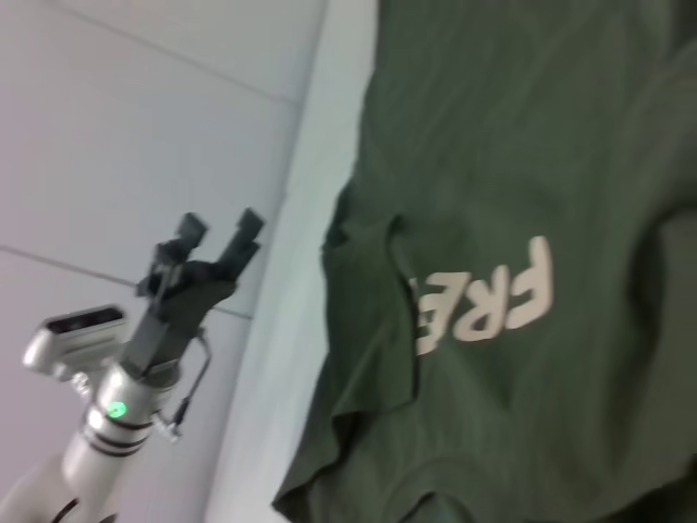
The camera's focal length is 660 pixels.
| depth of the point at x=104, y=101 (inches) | 40.3 |
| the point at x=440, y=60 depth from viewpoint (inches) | 23.3 |
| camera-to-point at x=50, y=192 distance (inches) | 37.7 |
